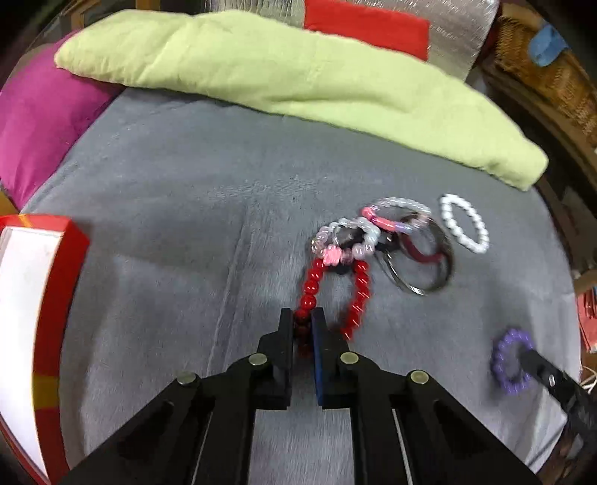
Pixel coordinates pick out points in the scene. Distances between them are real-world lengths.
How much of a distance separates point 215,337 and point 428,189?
23.0cm

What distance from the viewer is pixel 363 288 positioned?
0.442 feet

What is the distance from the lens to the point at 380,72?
20.2 centimetres

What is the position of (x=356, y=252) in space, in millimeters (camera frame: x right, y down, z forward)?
(34, -2, 130)

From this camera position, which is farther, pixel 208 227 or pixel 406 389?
pixel 208 227

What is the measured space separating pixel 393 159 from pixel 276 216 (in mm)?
152

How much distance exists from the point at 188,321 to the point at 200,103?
264 mm

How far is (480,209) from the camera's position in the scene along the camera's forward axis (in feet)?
0.676

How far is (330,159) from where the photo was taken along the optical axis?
0.656 feet

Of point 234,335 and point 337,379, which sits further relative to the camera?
point 234,335

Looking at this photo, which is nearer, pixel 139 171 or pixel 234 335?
pixel 234 335

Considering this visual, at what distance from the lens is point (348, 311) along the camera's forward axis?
131 millimetres

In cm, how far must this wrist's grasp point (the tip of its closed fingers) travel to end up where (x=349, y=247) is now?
5.0

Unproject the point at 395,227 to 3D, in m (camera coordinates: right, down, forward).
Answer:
(0.066, -0.020, 0.144)

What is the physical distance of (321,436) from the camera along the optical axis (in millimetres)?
94

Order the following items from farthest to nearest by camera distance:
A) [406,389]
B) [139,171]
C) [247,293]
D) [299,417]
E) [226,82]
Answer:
1. [226,82]
2. [139,171]
3. [247,293]
4. [299,417]
5. [406,389]

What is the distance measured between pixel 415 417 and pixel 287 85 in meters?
0.283

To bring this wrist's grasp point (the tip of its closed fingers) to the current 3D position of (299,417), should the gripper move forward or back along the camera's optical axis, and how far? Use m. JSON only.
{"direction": "back", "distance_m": 0.031}

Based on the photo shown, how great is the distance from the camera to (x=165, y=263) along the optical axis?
0.131 m

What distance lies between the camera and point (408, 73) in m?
0.214

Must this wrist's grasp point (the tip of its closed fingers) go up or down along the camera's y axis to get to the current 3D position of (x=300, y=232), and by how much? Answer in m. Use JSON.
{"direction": "up", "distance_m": 0.051}

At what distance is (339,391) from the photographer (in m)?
0.064

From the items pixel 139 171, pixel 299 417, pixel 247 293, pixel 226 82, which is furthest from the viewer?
pixel 226 82

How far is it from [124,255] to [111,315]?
0.144ft

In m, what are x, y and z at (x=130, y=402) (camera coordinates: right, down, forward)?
(-0.097, 0.085, 0.085)

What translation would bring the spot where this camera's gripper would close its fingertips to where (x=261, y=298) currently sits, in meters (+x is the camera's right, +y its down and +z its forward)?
(-0.021, -0.010, 0.001)

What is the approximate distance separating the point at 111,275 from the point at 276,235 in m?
0.122
